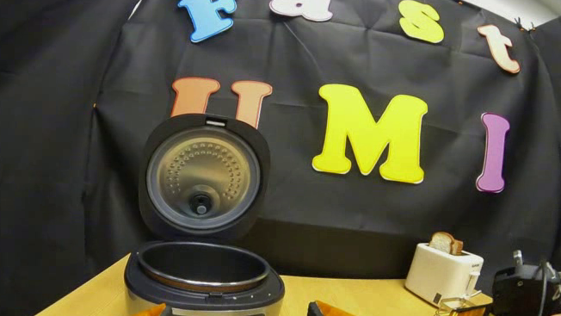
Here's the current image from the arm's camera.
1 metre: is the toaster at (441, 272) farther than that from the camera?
no
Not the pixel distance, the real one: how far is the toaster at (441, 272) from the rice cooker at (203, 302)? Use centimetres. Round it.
59 centimetres
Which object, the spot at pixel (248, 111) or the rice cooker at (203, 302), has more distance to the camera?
the spot at pixel (248, 111)
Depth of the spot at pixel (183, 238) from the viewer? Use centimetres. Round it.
43 centimetres
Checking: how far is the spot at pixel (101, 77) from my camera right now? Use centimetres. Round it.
77 centimetres
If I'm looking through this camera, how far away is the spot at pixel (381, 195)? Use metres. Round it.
0.72 metres
